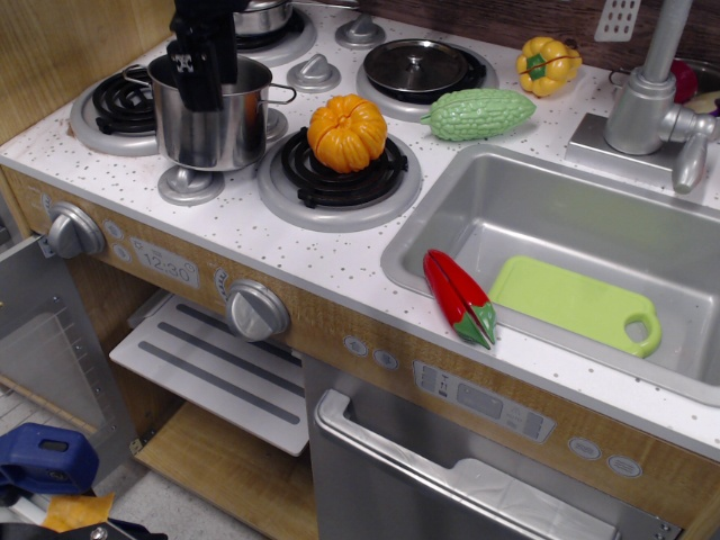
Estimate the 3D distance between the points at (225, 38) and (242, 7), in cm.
5.9
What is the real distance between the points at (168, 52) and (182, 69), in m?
0.016
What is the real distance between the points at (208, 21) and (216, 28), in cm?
1.5
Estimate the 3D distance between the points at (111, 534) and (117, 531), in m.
0.002
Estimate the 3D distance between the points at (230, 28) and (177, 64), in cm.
7.2
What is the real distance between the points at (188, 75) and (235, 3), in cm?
5.7
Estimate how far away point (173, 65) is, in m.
0.449
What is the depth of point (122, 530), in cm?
27.1
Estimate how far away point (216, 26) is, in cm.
49.7
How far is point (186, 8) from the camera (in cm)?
45.0
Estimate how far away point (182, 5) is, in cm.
45.1
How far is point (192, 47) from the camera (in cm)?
44.1
